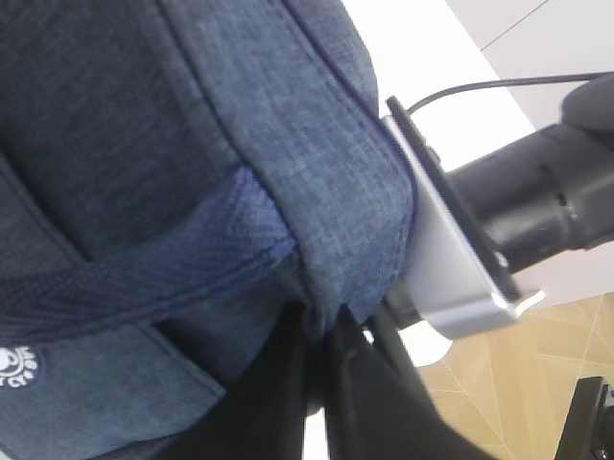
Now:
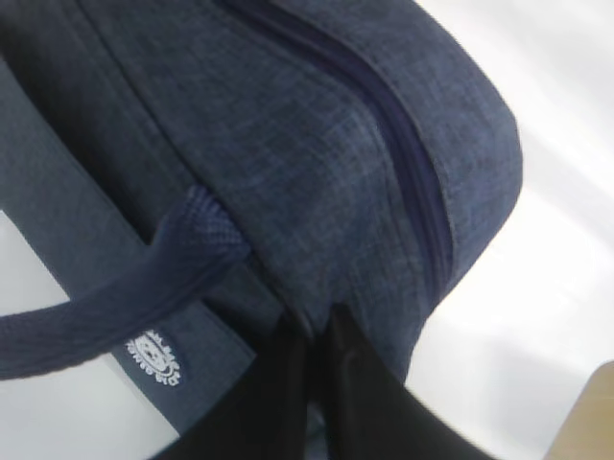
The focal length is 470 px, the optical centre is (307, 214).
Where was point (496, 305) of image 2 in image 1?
hidden
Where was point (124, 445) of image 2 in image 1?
out of view
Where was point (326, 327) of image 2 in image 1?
on the gripper
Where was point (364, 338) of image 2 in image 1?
on the gripper
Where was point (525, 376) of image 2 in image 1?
hidden
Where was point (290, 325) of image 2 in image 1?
on the gripper
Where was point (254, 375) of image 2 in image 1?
on the gripper
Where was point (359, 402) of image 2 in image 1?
on the gripper
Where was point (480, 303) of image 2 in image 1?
hidden
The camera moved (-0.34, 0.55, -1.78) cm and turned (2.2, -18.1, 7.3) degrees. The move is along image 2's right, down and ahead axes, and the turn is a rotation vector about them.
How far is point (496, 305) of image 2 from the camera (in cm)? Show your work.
In image 1: hidden, so can't triangulate
Estimated depth ≈ 33.9 cm
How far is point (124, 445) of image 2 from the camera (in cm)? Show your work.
In image 1: out of view, so can't triangulate
Estimated depth ≈ 25.1 cm
